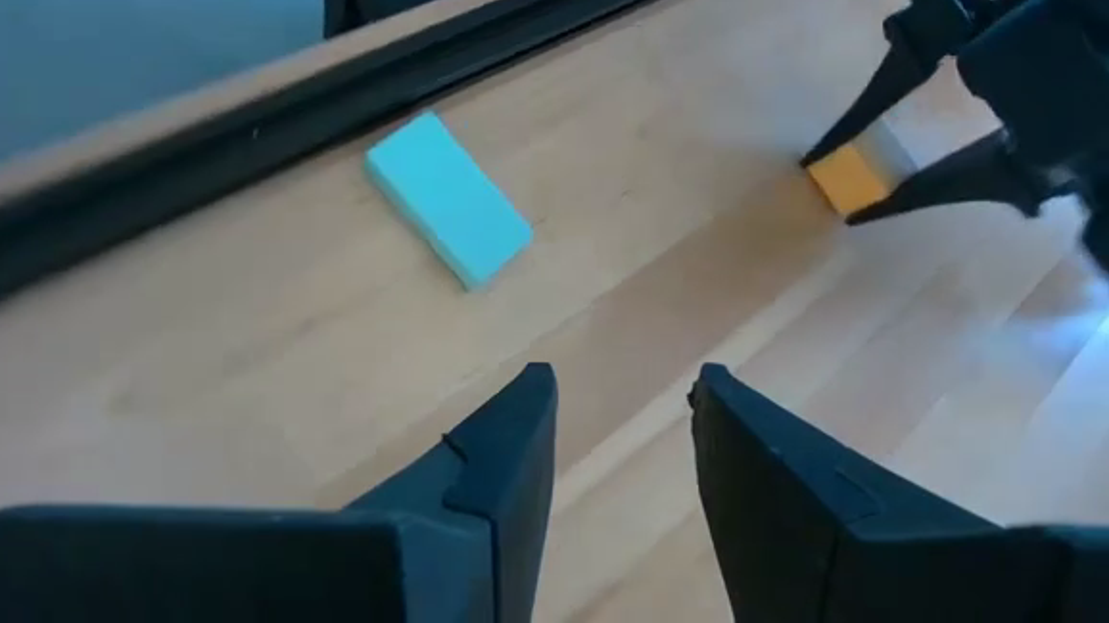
the teal bar @ [449, 200] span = 6 cm
required jaw opening for the teal bar @ [449, 200] = 3 cm
the teal bar @ [449, 200] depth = 23 cm
